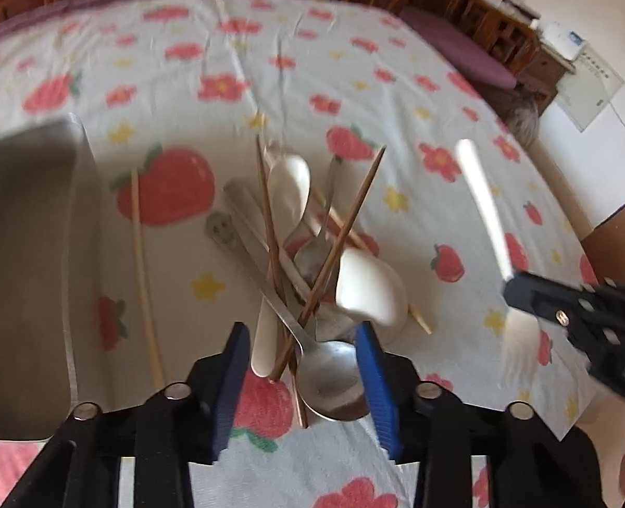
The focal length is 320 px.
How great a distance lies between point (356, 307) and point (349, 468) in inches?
4.02

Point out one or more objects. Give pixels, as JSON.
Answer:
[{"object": "steel tray", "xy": [7, 276]}]

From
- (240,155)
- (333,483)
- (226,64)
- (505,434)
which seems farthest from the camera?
(226,64)

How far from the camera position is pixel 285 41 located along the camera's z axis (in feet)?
1.22

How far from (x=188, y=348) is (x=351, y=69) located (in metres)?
0.38

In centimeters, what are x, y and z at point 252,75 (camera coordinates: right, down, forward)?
(-6.5, -19.8, 31.3)

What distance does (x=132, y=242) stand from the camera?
0.19 metres

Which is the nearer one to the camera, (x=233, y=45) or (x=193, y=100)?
(x=193, y=100)

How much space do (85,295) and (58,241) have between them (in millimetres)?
72

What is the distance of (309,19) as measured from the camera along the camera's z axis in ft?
1.45

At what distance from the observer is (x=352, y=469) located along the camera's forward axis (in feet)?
0.53

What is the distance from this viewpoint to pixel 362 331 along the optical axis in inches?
4.55

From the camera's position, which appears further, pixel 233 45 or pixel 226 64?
pixel 233 45

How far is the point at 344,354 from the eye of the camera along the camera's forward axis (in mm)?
172

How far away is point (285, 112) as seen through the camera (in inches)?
11.52

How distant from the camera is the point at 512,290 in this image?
5.76 inches

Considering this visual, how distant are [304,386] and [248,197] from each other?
0.14 meters

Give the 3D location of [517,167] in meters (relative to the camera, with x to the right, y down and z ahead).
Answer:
(0.290, -0.120, 0.373)
